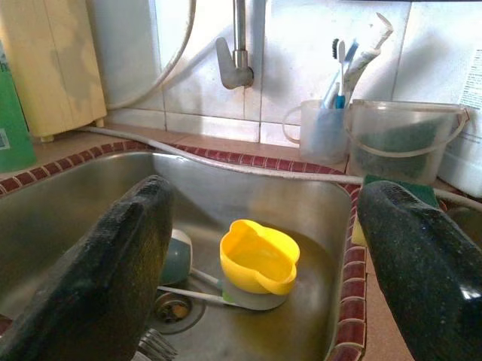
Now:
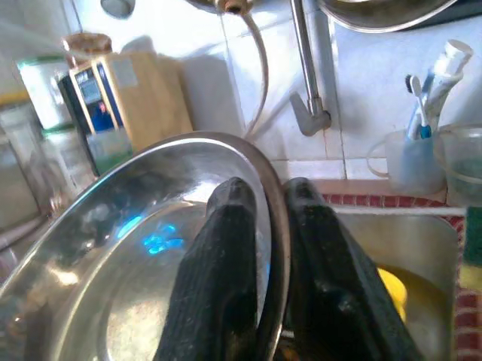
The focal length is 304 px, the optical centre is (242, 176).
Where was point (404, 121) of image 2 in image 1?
[322, 90]
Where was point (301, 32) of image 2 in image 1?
out of view
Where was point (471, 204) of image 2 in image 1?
[368, 173]
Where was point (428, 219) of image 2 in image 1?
[328, 186]
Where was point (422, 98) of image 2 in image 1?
[343, 67]
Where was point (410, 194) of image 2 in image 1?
[316, 162]
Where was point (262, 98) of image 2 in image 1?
[184, 40]
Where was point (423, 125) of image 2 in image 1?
[340, 94]
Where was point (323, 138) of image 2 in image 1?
[243, 97]
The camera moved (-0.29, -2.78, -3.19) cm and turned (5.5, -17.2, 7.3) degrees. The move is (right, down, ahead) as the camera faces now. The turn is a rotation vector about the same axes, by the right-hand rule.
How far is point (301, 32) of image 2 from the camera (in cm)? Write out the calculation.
In image 1: out of view, so can't triangulate
Depth by eye ≈ 45.4 cm
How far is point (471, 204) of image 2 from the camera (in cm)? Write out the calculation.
In image 1: (368, 173)
Lens distortion: small
Without the rotation = (368, 173) rotated by (-5.5, 17.2, -7.3) degrees = (495, 179)
Shift in y = 179 - 204 = -25 px
Pixels from centre = 179 - 176 = 3 px
Depth = (focal length * move down - pixels from centre * move ahead) / shift = (304 * (-2.78) - 3 * (-3.19)) / (-25) = (-845.12 - (-9.57)) / (-25) = -835.55 / (-25) = 33.4 cm
